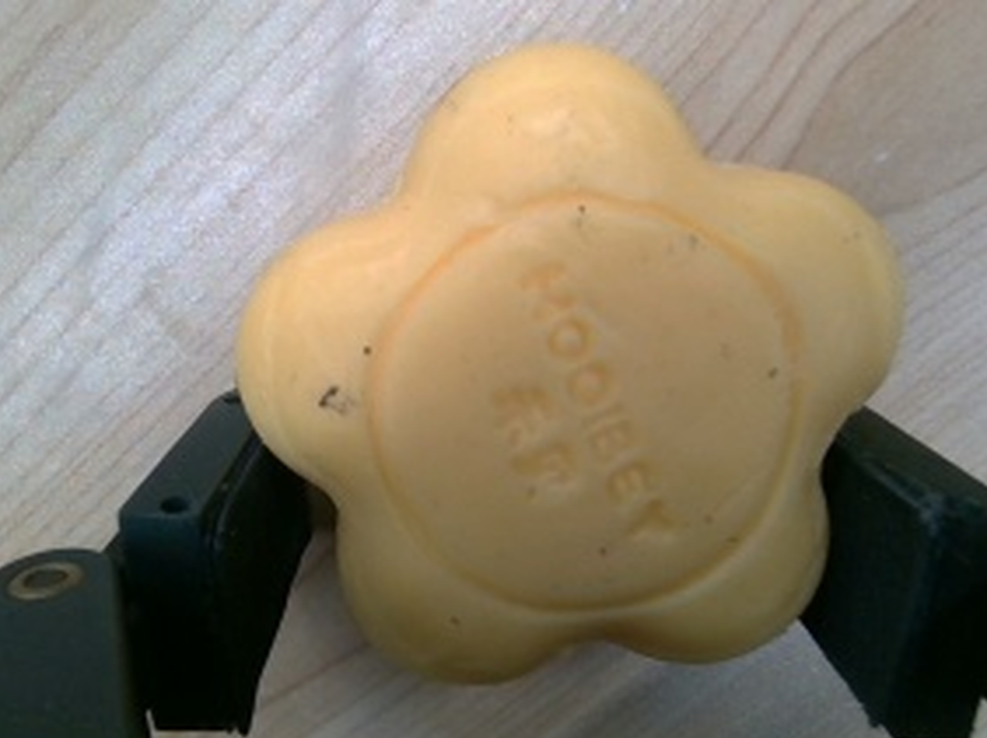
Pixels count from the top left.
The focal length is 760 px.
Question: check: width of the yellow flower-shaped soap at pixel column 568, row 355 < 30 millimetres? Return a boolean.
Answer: false

